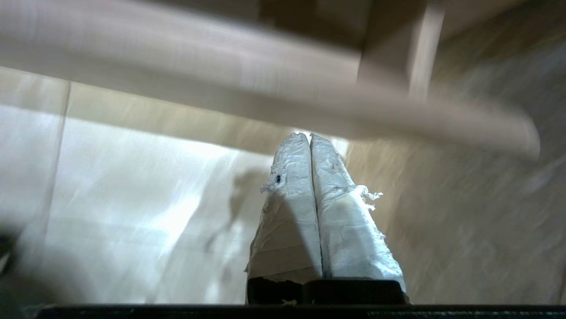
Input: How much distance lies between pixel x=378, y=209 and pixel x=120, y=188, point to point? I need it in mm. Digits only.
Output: 475
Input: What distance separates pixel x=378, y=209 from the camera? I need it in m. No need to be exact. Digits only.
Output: 0.45
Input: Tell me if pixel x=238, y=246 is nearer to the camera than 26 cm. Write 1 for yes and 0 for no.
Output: 0
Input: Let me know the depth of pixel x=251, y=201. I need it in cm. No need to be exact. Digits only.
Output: 59
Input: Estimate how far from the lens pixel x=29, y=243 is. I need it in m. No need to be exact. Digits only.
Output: 0.52
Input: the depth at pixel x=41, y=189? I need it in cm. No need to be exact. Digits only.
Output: 52
